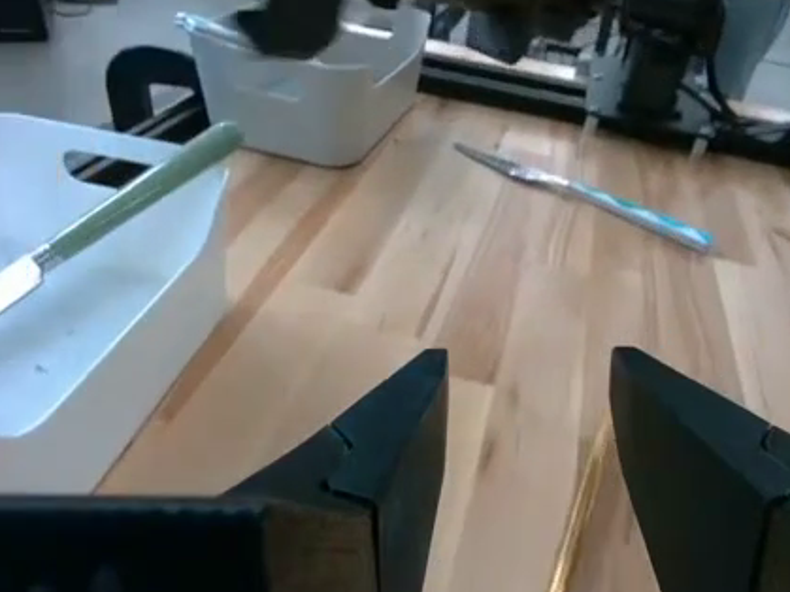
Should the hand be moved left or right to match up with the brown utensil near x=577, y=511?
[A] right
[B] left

A

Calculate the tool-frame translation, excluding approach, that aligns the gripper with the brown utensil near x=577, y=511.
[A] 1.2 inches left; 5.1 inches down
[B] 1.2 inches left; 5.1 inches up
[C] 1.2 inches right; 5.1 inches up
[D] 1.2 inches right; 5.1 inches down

D

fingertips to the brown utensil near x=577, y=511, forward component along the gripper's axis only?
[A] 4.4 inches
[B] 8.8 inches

A

